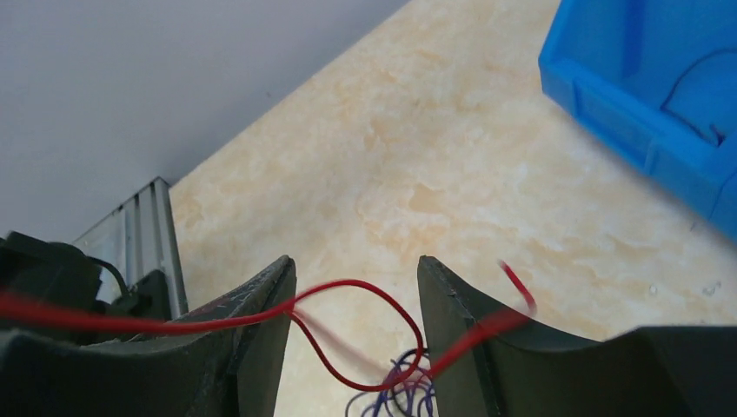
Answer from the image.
Should you shift left or right to be lined up with the blue bin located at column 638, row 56? Answer in JSON. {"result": "right"}
How far ahead along the tool axis is the blue bin from the TCP in m? Answer in JSON. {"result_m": 0.192}
